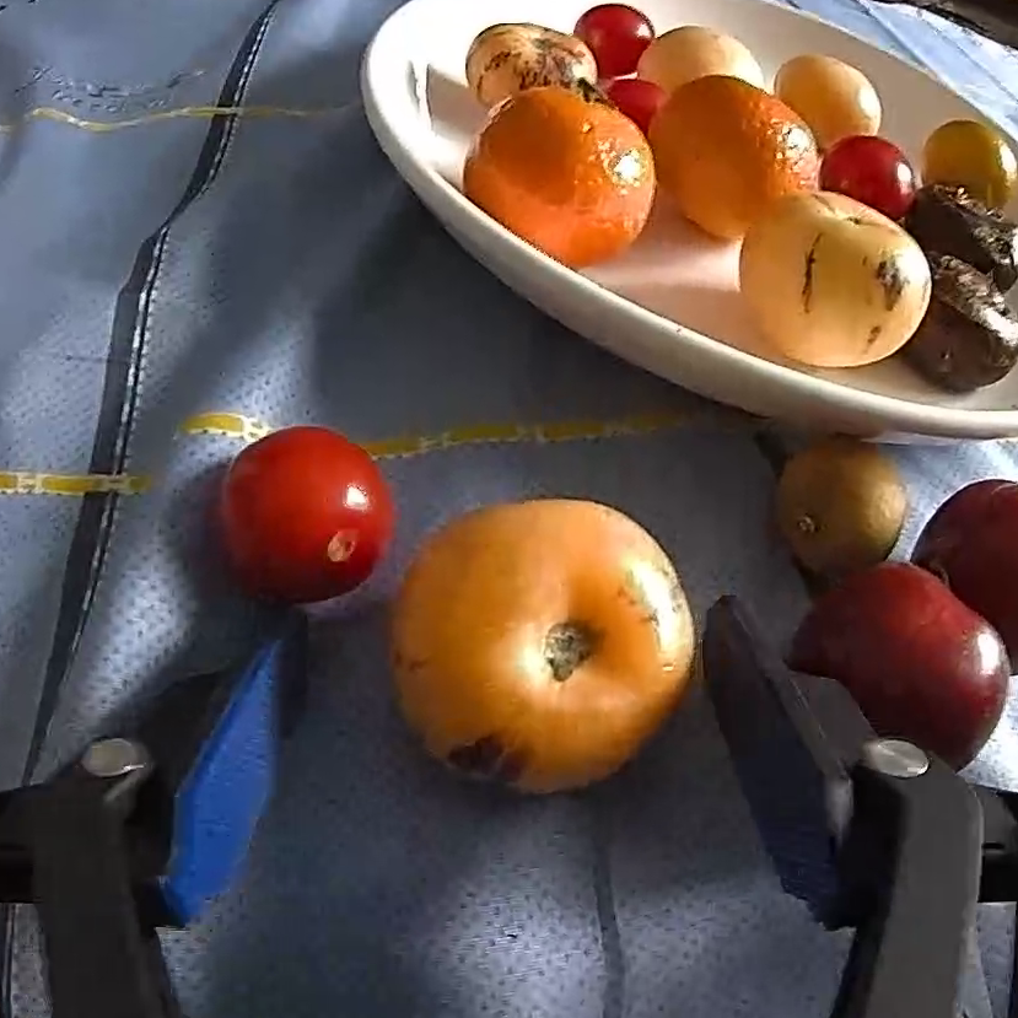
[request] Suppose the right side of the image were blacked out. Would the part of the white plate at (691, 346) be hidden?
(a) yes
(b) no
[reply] (a) yes
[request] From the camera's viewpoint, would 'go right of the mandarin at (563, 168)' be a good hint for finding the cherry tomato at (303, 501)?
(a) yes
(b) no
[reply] (b) no
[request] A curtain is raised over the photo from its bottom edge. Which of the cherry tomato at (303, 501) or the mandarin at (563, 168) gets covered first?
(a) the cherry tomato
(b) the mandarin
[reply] (a) the cherry tomato
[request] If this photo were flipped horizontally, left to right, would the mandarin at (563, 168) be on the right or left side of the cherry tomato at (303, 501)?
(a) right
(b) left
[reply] (b) left
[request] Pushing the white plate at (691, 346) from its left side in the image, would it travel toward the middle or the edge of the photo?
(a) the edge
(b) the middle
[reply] (a) the edge
